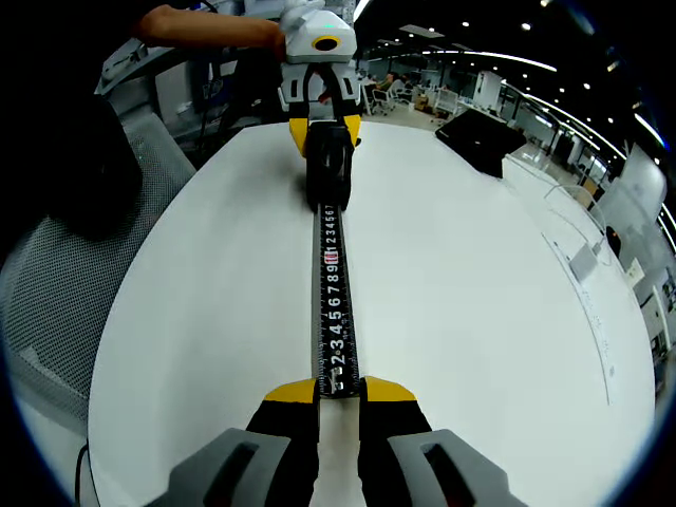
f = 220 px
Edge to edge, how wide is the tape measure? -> 2.4 centimetres.
